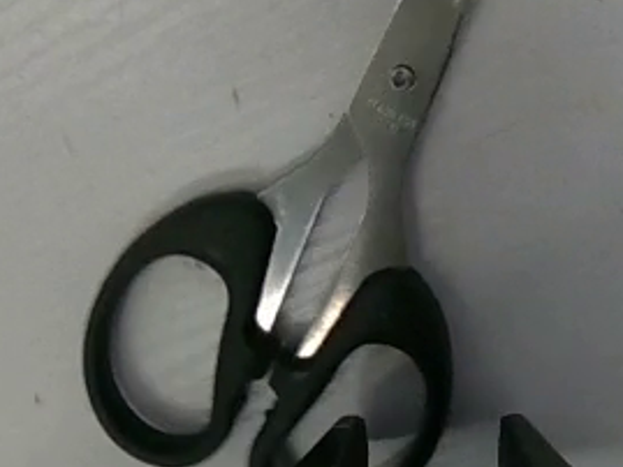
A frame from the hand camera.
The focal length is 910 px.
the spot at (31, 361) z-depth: 16.3 cm
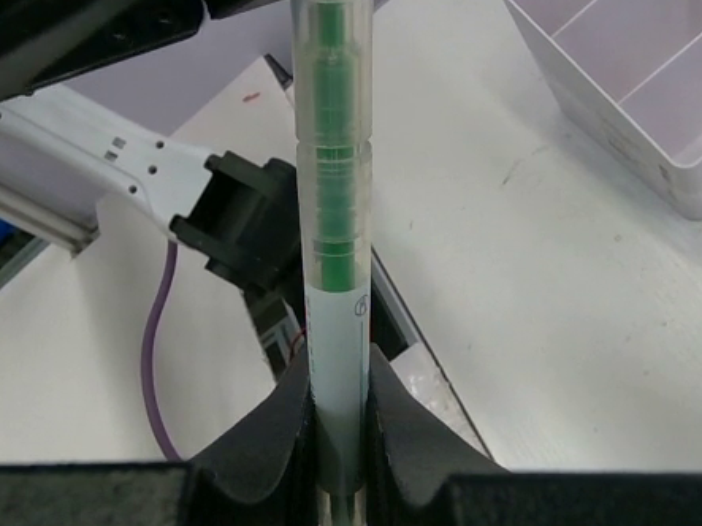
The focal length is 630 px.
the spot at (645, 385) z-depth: 36.6 cm
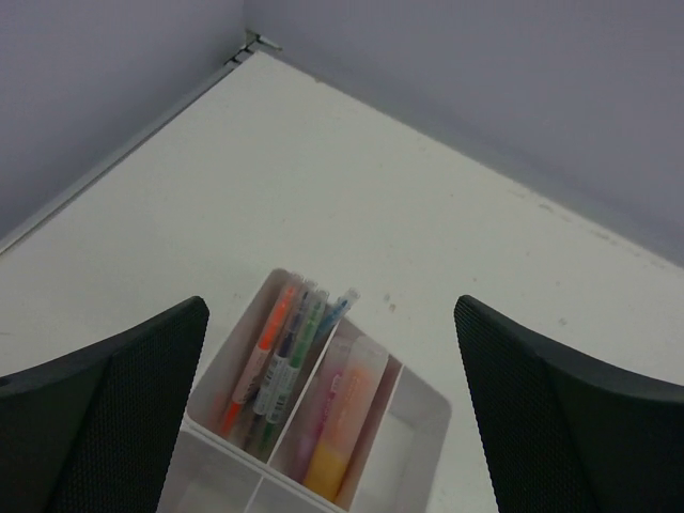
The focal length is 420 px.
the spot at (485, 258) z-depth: 44.4 cm
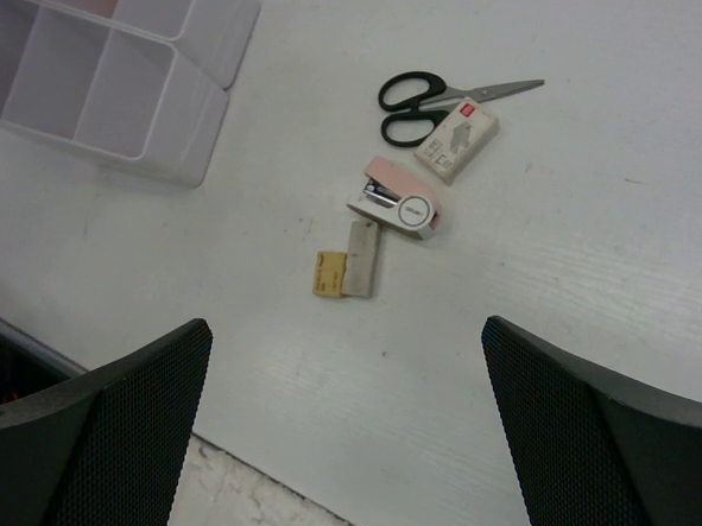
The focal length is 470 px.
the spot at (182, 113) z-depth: 36.5 cm
